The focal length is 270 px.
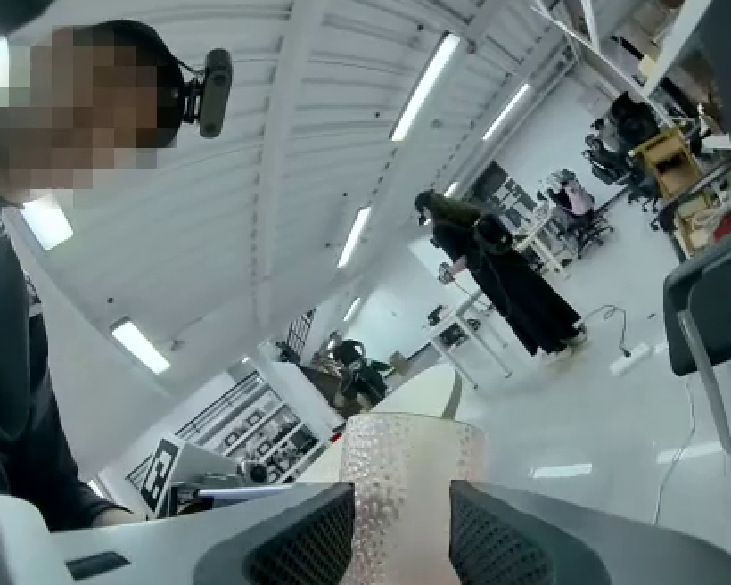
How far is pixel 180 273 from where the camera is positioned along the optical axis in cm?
265.0

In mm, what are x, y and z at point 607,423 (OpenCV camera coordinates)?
(1038, 525, 786)

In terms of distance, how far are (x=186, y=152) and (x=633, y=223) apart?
479.3 centimetres

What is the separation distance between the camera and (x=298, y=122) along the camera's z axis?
2391mm

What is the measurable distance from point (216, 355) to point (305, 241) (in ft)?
8.163

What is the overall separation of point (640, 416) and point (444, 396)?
979 millimetres

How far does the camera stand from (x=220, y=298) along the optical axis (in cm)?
347.6

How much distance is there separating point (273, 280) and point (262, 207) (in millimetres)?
1580

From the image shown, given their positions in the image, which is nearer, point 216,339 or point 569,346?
point 569,346

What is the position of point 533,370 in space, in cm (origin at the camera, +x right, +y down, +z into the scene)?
(134.7, 58.5, 182.5)

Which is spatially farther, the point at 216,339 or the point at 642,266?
the point at 216,339

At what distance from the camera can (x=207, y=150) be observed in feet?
6.460

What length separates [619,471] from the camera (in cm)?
55.3

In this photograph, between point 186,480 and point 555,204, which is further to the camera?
point 555,204

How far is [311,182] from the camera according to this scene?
320.2 cm

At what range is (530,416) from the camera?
1338 mm

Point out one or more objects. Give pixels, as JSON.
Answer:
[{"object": "cup", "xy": [402, 516]}]

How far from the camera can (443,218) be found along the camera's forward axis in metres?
1.823
